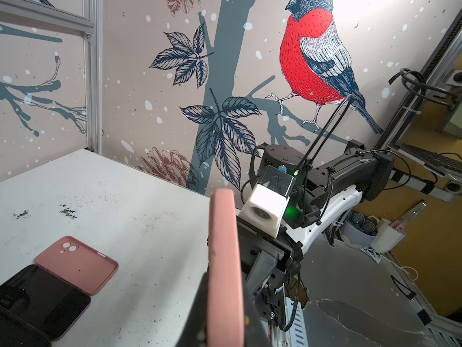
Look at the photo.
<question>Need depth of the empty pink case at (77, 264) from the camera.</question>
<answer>Roughly 420 millimetres.</answer>
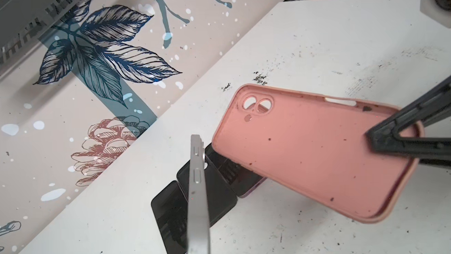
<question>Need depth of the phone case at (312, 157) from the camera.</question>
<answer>Roughly 174 millimetres.</answer>
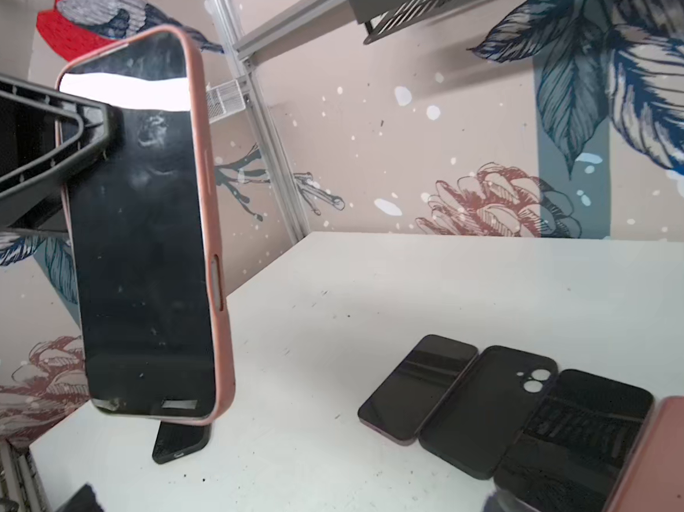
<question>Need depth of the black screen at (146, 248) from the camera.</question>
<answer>Roughly 164 millimetres.</answer>
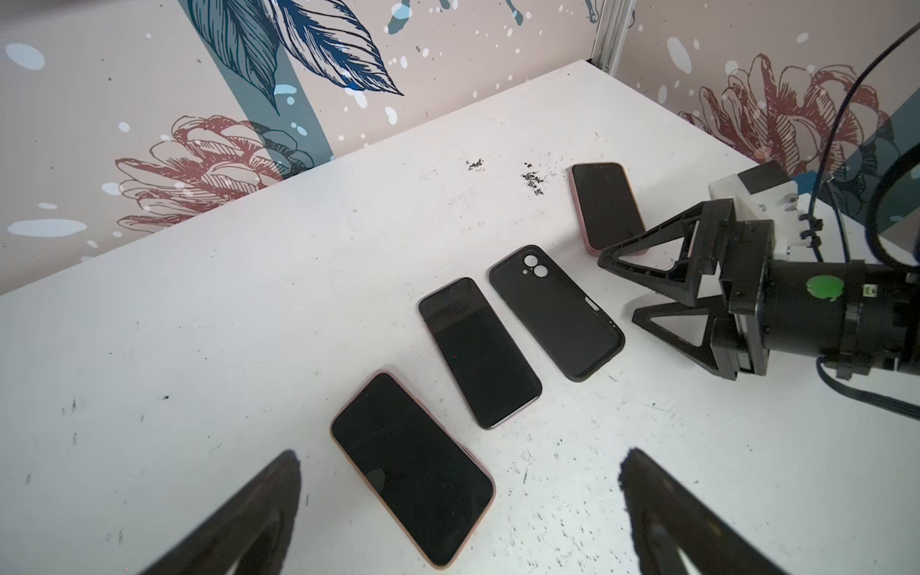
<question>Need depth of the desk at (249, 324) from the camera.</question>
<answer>Roughly 376 millimetres.</answer>
